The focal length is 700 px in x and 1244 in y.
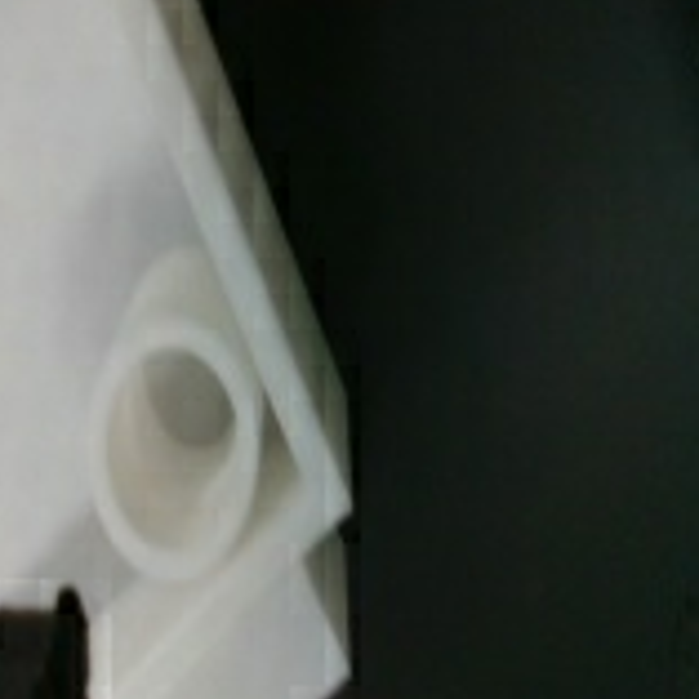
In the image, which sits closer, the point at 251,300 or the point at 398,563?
the point at 251,300

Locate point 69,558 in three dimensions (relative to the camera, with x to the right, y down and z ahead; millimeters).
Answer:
(-69, 29, 173)

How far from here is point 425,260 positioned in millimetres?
162

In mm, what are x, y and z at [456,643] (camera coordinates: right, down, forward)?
(27, 42, 184)

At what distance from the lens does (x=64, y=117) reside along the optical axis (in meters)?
0.151

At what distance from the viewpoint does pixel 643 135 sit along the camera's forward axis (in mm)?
159

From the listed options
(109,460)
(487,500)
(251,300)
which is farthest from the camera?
(487,500)

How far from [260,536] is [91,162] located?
0.059 m

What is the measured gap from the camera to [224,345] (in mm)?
145

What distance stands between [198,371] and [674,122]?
11.3 centimetres

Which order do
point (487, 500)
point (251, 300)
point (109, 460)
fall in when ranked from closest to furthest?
point (251, 300), point (109, 460), point (487, 500)

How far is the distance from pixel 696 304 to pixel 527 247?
0.136ft

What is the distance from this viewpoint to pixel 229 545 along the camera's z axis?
15.4cm

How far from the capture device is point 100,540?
6.79 inches

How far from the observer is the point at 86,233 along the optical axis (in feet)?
0.512

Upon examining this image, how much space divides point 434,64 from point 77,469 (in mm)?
99

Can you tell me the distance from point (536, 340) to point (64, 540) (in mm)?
117

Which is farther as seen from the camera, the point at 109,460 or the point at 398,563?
the point at 398,563

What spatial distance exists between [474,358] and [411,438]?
0.061ft

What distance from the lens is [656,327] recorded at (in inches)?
6.57

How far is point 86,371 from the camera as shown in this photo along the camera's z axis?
163mm

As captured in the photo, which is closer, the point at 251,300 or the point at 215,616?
the point at 251,300

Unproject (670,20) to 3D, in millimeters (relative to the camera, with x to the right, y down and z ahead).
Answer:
(70, -41, 155)
